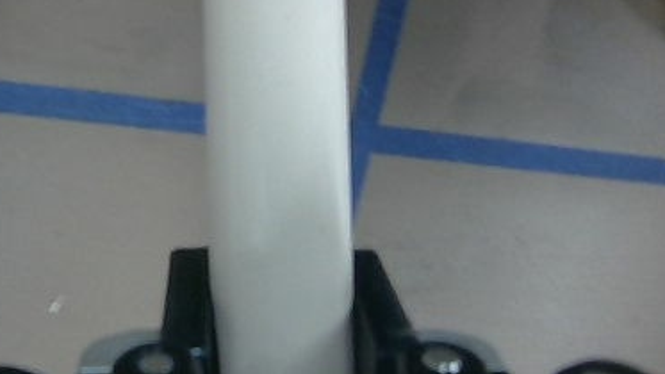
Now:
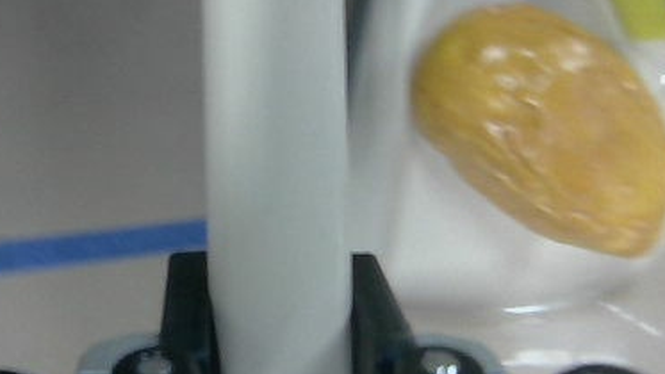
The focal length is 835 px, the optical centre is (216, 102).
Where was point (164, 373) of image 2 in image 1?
on the gripper
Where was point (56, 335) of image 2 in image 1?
[483, 173]
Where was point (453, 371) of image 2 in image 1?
on the gripper
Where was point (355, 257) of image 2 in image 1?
on the gripper
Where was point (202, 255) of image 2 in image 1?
on the gripper
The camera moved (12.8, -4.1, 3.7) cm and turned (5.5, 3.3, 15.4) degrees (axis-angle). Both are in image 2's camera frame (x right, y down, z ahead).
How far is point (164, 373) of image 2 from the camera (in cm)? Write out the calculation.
Same point in image 1: it moves with the camera, so can't triangulate
Depth ≈ 10.7 cm
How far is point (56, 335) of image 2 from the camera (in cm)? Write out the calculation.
Same point in image 1: (483, 173)
Lens distortion: small
Corrected for the turn = (483, 173) rotated by (-5.5, -3.3, -15.4) degrees = (453, 185)
Parallax in x = 453 − 56 = 397 px
Pixels from centre = 453 − 216 = 237 px
Depth = (focal length × move right − pixels from centre × move ahead) / parallax = (835 × 12.8 − 237 × 3.7) / 397 = (10688 − 876.9) / 397 = 9811.1 / 397 = 24.7 cm
